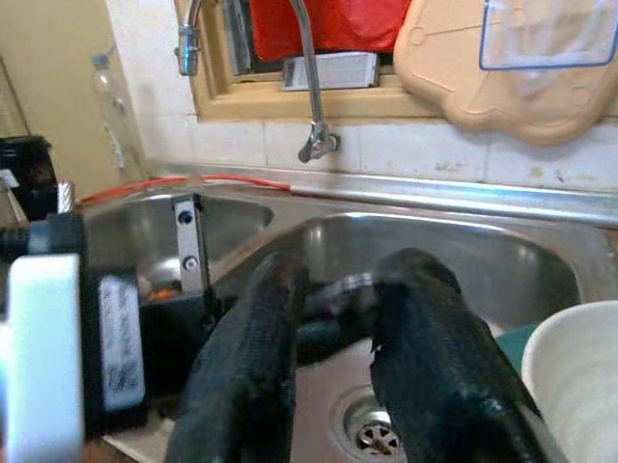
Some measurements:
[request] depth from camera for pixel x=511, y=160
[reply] 51.3 centimeters
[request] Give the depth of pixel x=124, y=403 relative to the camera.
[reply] 9.0 centimeters
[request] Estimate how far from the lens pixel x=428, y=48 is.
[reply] 50.3 centimeters
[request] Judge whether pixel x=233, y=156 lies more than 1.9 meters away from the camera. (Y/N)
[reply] N
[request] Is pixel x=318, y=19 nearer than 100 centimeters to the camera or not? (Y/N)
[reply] Y
